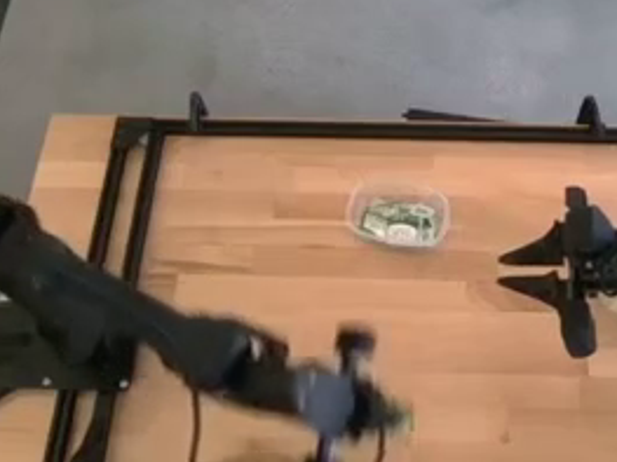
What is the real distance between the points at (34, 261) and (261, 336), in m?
0.215
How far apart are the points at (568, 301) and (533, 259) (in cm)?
9.4
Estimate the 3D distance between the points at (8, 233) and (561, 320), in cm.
53.8
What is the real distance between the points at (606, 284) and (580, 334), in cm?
7.0
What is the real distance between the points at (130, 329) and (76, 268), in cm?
7.3
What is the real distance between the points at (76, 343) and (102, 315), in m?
0.250
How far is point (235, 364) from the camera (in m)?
0.727
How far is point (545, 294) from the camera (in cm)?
81.0
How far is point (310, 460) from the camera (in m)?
0.820
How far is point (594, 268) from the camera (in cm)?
72.4
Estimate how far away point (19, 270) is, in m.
0.651
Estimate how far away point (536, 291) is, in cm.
80.9
